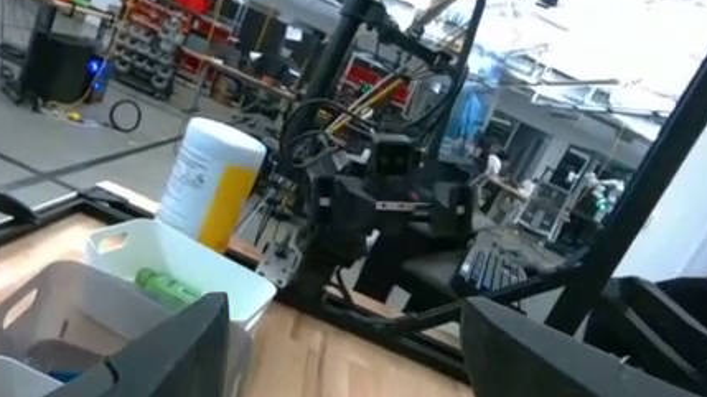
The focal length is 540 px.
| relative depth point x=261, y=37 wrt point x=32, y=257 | 257cm |
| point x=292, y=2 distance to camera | 327cm |
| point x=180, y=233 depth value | 56cm |
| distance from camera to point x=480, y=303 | 10cm |
